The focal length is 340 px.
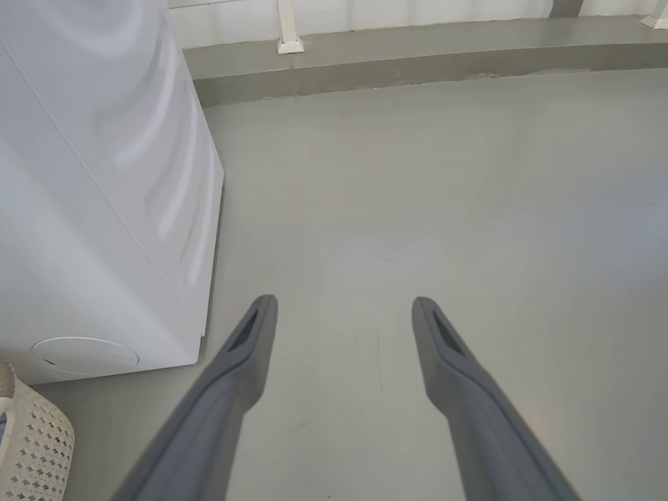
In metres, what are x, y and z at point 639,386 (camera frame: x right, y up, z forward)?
(0.364, -0.162, 0.392)

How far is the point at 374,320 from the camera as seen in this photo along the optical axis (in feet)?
1.55

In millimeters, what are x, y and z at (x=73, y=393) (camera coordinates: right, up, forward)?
(-338, -186, 433)

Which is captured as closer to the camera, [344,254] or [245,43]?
[344,254]

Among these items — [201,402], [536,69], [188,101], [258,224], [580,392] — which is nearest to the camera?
[201,402]

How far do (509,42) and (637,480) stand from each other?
0.99 metres

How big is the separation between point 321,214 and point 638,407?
506 mm

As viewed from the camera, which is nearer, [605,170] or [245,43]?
[605,170]

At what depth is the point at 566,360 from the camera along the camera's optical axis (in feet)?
1.38

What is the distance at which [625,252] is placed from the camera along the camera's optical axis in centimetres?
51.9

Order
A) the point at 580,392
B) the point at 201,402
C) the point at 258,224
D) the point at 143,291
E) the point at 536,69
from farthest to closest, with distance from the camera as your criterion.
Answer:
the point at 536,69, the point at 258,224, the point at 580,392, the point at 143,291, the point at 201,402

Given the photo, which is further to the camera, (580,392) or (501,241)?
(501,241)

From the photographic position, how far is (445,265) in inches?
20.74

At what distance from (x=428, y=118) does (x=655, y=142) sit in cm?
47.5

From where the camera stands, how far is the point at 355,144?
75.9cm

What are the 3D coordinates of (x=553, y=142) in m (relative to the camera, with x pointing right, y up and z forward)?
(0.468, 0.230, 0.717)

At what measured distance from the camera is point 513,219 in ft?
1.90

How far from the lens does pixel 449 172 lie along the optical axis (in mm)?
674

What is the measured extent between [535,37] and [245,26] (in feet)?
2.61

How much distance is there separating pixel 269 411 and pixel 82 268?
0.838 ft

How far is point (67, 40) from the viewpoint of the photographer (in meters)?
0.25

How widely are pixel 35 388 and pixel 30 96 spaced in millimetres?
416

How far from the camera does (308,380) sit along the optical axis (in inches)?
16.76
